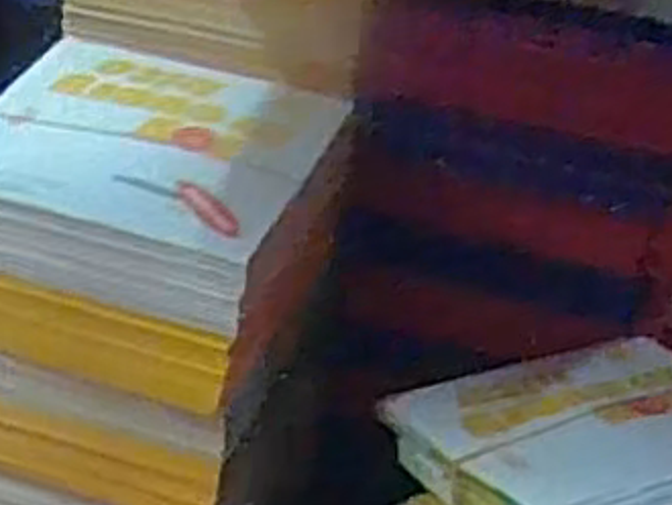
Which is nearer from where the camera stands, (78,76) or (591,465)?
(591,465)

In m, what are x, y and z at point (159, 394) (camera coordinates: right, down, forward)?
(-0.086, 0.069, 0.617)

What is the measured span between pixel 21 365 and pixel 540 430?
0.26 metres

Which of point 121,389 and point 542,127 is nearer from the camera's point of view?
point 121,389

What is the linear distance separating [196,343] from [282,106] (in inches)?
6.21

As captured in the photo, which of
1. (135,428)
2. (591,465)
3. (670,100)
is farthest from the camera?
(670,100)

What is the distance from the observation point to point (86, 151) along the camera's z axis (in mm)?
632

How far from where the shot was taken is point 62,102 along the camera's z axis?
2.196ft

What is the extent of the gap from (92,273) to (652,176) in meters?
0.31

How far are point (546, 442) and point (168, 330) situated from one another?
0.19 metres

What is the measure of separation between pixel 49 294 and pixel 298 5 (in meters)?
0.21

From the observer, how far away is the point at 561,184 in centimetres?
73.3

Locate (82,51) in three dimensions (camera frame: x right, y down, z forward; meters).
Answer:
(-0.140, -0.111, 0.715)

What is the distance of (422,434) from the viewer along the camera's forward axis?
611 millimetres

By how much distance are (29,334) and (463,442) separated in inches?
8.63

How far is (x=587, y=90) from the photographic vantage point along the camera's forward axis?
0.72m

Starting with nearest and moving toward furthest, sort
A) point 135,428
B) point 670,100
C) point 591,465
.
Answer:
point 591,465 < point 135,428 < point 670,100

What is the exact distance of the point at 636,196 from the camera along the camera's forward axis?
714 mm

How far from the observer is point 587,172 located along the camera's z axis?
0.72 metres

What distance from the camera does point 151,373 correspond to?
0.61m

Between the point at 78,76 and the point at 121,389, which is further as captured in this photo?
the point at 78,76

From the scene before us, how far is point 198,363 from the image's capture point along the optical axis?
0.60 meters

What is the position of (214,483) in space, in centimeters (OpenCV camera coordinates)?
(-6.0, 11.5, 62.6)
